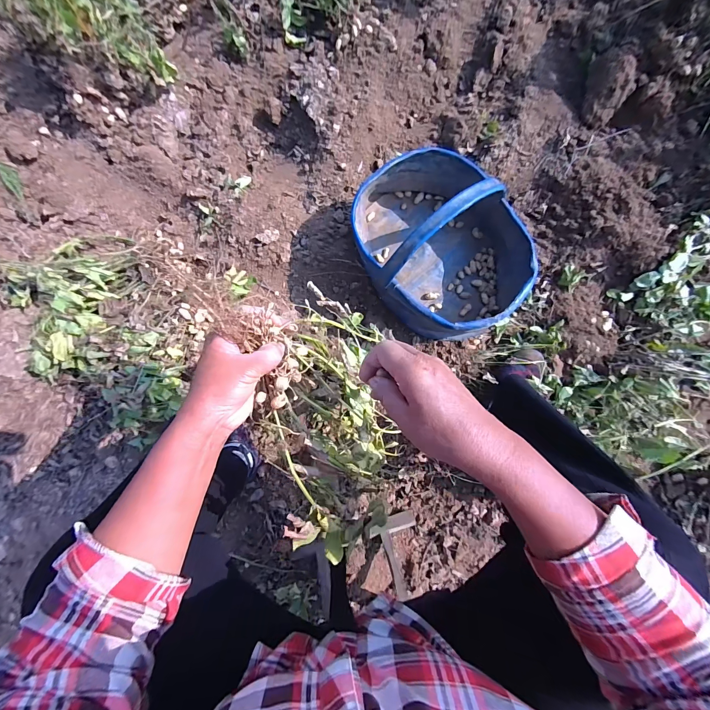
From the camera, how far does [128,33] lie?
24.74 inches

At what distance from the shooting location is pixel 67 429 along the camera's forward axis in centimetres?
67.1

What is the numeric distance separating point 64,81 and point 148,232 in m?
0.311

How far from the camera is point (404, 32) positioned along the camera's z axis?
0.719m

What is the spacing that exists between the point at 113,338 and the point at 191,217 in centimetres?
32.8

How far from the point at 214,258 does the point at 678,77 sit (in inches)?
44.34

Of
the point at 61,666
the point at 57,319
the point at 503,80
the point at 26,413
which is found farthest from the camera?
the point at 503,80

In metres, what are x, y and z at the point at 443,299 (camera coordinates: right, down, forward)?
(0.199, -0.125, 0.710)

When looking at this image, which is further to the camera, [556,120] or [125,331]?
[556,120]

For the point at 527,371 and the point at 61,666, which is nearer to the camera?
the point at 61,666

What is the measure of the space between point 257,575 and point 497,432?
2.290 ft

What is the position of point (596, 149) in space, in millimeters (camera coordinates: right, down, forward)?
(561, -476, 737)

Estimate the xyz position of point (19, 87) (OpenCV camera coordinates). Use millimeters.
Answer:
(-720, -573, 676)

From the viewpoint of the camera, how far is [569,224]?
73.7cm

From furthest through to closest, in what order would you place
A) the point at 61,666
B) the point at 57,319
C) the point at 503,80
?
the point at 503,80
the point at 57,319
the point at 61,666

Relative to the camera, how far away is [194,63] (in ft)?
2.431

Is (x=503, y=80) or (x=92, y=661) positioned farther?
(x=503, y=80)

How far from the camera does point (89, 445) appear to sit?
653 mm

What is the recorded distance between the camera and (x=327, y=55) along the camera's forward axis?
0.717m

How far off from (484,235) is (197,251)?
2.130 feet

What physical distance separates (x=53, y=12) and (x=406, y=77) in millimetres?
677

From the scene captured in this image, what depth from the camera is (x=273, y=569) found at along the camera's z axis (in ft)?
2.233

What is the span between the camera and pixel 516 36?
0.730 meters
